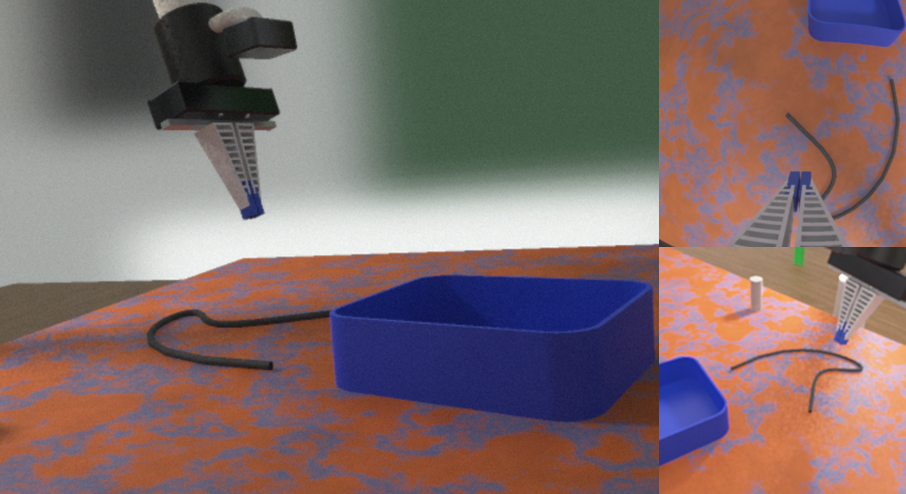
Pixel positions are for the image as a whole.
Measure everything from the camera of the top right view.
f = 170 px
How far ahead of the fingertips is the tray at pixel 852,3, measured along the gripper's pointing direction in mm? -> ~158 mm
How far must the arm move sideways so the gripper is aligned with the tray at pixel 852,3 in mm? -> right 74 mm
Up or down, going by the wrist camera, to point the end effector at the tray at pixel 852,3? -> up
